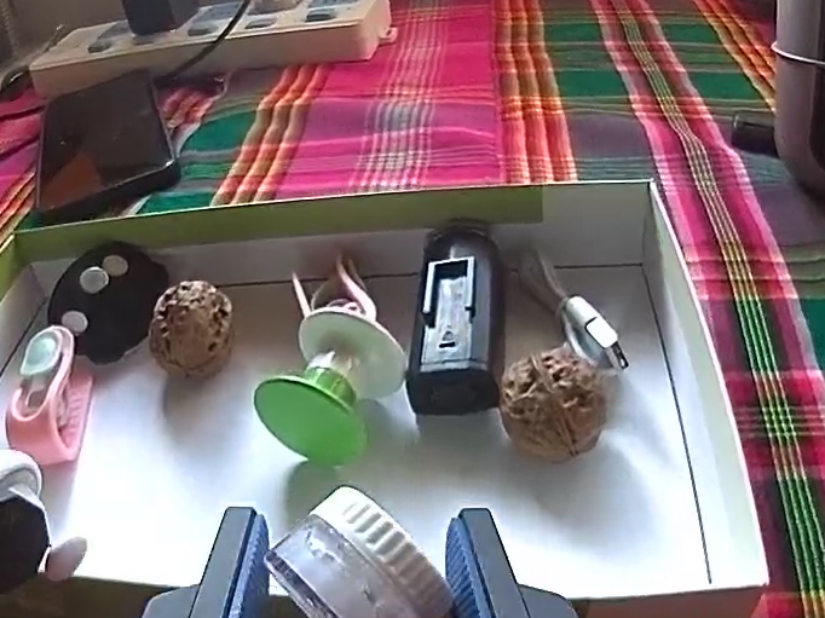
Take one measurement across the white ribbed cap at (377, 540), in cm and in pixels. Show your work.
Physical size: about 2.5 cm
Opposite edges: (330, 494), (448, 609)
Apparent size = sqrt((448 - 330)^2 + (609 - 494)^2) = 165 px
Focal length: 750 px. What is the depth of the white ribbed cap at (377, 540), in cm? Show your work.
Distance = focal length * physical size / apparent size = 750 * 2.5 / 165 = 11.4 cm
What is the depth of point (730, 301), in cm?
22.9
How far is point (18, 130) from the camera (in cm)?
45.5
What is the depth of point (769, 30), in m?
0.393
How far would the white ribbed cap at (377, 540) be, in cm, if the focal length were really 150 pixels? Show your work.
Distance = focal length * physical size / apparent size = 150 * 2.5 / 165 = 2.3 cm
